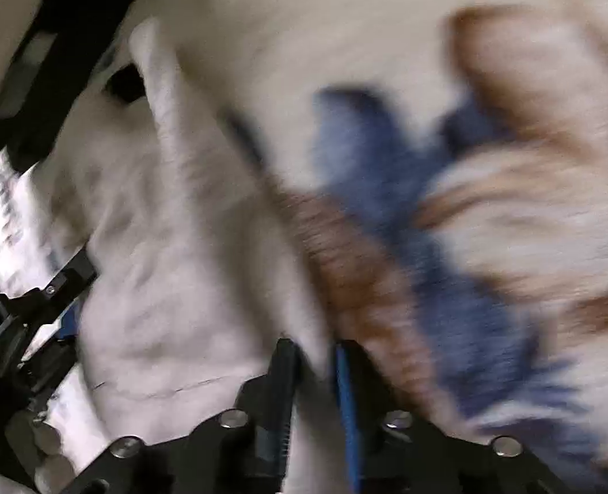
Query: How much farther than point (524, 382) is point (274, 158) from the camera?
Result: 1.6 inches
Query: How much farther than point (553, 186) is point (151, 155) from the camera?
Result: 3.3 inches
Query: How far is it from point (553, 186) over to point (266, 464)?
Result: 3.8 inches
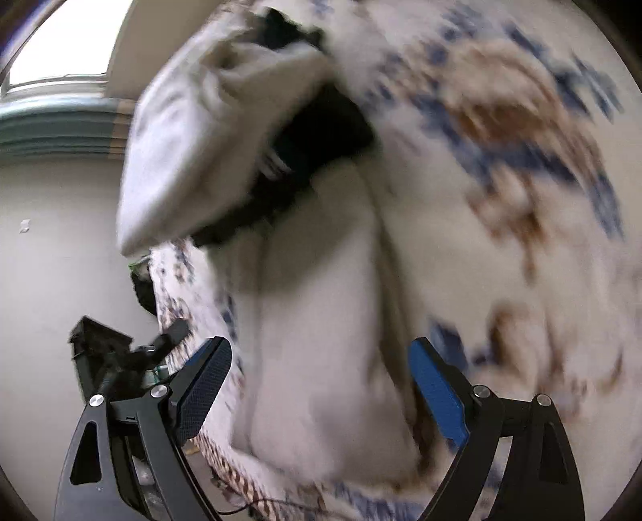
Query: How much farther than point (525, 212) is point (424, 427) from the camera?
Result: 2.0 inches
Query: How far is it from point (470, 359) over to point (190, 266)?
Result: 19.9 inches
